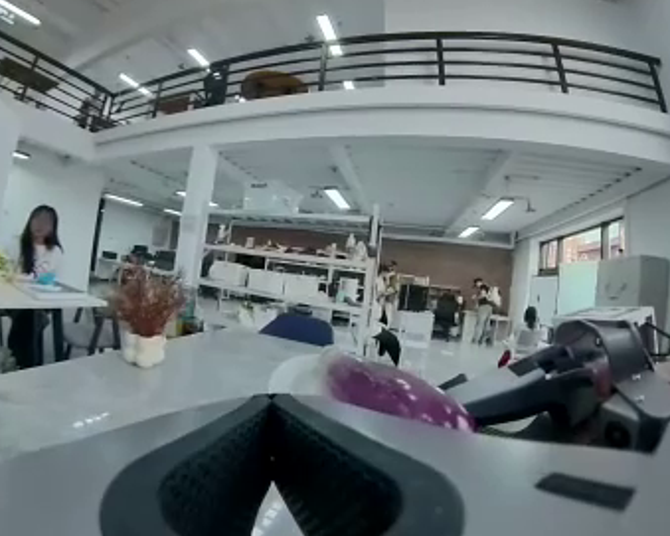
Is the gap between the camera and point (60, 287) smaller than 2000 mm?
Answer: Yes.
Does the gap between the lens and the table at (44, 412) exceed 710 mm?
Answer: No.
How far apart, point to point, are the eggplant at (398, 390) and the table at (44, 412) (mm)? Roughly is fine.
Answer: The actual distance between the eggplant at (398, 390) and the table at (44, 412) is close to 564 mm.
Checking: how far is point (414, 143) from my camera right now (mm)? Roughly is fine.
Answer: In camera coordinates, point (414, 143) has a depth of 2817 mm.
Checking: how far is the eggplant at (398, 390) from my camera right now (mm)? Roughly is fine.
Answer: Seen from the camera, the eggplant at (398, 390) lies at a depth of 172 mm.
What's the range from the camera to point (68, 374) (mm)? Roughly is fine.
Answer: The camera sees point (68, 374) at a depth of 472 mm.
